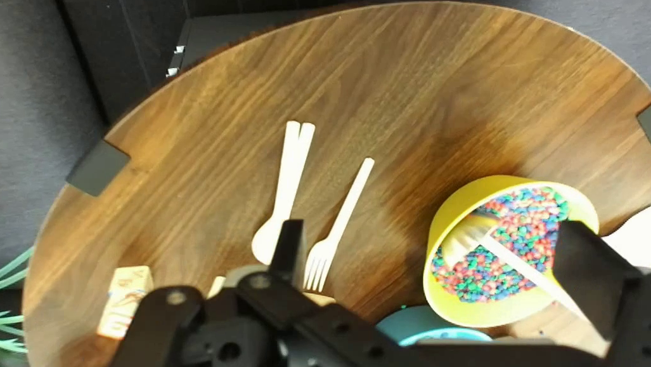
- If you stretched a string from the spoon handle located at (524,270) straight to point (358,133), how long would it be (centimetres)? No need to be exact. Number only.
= 22
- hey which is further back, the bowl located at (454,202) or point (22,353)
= point (22,353)
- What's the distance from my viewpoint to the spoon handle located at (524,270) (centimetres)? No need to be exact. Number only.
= 46
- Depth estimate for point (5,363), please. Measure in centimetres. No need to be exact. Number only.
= 104
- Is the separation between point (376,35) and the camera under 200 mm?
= No
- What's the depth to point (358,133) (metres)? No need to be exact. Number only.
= 0.41
